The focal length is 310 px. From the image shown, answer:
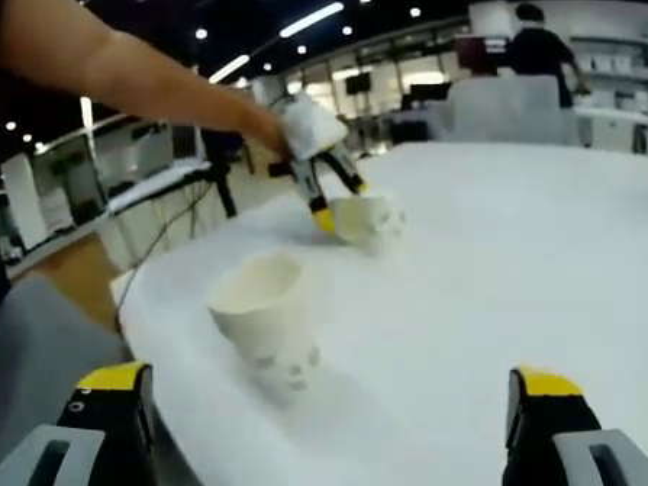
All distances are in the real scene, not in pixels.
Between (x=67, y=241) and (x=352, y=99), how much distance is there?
5.08 m

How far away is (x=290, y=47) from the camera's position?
4913mm

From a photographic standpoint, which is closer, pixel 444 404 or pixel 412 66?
pixel 444 404

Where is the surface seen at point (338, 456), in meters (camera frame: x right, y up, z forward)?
(0.009, -0.145, 0.172)

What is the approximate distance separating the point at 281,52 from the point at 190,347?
5.98 meters

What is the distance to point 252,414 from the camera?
0.718 ft

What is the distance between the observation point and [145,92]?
11.82 inches

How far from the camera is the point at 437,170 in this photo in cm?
77.1

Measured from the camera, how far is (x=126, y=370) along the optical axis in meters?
0.09

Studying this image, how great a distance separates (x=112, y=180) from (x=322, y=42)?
16.137ft

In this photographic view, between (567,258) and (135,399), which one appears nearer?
(135,399)

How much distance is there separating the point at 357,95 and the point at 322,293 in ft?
16.27

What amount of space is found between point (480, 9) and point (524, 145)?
4.67 meters

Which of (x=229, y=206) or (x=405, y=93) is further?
(x=405, y=93)

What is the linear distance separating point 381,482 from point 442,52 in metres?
5.86

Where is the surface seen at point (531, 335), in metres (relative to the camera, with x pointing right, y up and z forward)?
(0.183, -0.084, 0.218)

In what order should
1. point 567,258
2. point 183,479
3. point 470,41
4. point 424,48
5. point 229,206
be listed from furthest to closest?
point 424,48 > point 470,41 > point 229,206 > point 567,258 > point 183,479

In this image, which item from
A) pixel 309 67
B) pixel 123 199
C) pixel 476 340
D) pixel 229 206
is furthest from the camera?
pixel 309 67

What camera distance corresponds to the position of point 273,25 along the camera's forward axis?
4.09 meters

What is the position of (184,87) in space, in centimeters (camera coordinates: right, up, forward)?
(-18.3, 20.2, 33.5)

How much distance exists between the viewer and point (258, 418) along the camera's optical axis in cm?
21.5

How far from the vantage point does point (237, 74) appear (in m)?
5.07

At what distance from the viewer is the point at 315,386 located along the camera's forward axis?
23.7 cm
